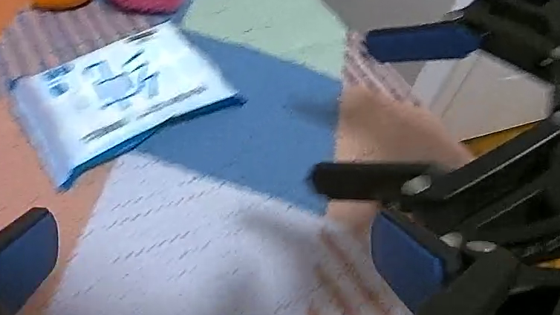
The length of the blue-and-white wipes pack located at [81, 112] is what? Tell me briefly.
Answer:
Roughly 121 mm at its longest.
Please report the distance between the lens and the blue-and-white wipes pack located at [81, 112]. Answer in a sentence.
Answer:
Its depth is about 309 mm.
